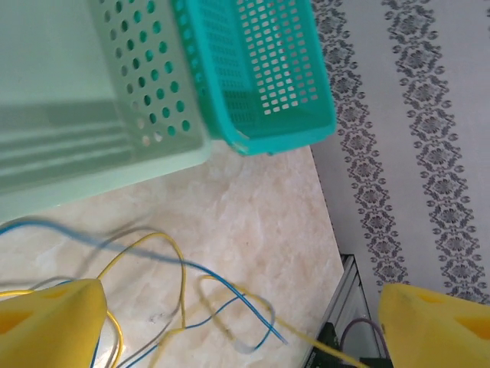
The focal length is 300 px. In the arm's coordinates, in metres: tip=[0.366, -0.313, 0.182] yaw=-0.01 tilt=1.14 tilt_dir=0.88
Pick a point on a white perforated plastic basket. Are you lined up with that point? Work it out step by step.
White perforated plastic basket: pixel (101, 116)
Spot straight below the gripper: (25, 289)
Gap right in the picture ≈ 0.024 m
Gap up in the picture ≈ 0.132 m
Picture right, in the arm's axes = (cos(yaw), sin(yaw)) = (cos(-0.01), sin(-0.01)) = (1.000, -0.010)
Picture up, in the arm's axes = (-sin(yaw), cos(yaw)) = (0.010, 1.000)
Move = gap right × picture right + gap up × picture up = 0.024 × (1.000, -0.010) + 0.132 × (0.010, 1.000) = (0.025, 0.132) m
New position = tip + move = (0.366, -0.313) + (0.025, 0.132) = (0.391, -0.181) m
Distance to move = √(0.025² + 0.132²) = 0.134 m
Lined up (within 0.02 m)? 0.134 ≥ 0.02, so no
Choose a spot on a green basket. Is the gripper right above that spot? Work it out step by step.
Green basket: pixel (254, 51)
Spot straight below the gripper: (25, 289)
Gap right in the picture ≈ 0.203 m
Gap up in the picture ≈ 0.317 m
Picture right, in the arm's axes = (cos(yaw), sin(yaw)) = (cos(-0.01), sin(-0.01)) = (1.000, -0.010)
Picture up, in the arm's axes = (-sin(yaw), cos(yaw)) = (0.010, 1.000)
Move = gap right × picture right + gap up × picture up = 0.203 × (1.000, -0.010) + 0.317 × (0.010, 1.000) = (0.206, 0.315) m
New position = tip + move = (0.366, -0.313) + (0.206, 0.315) = (0.572, 0.002) m
Distance to move = √(0.206² + 0.315²) = 0.376 m
Lined up (within 0.02 m)? 0.376 ≥ 0.02, so no
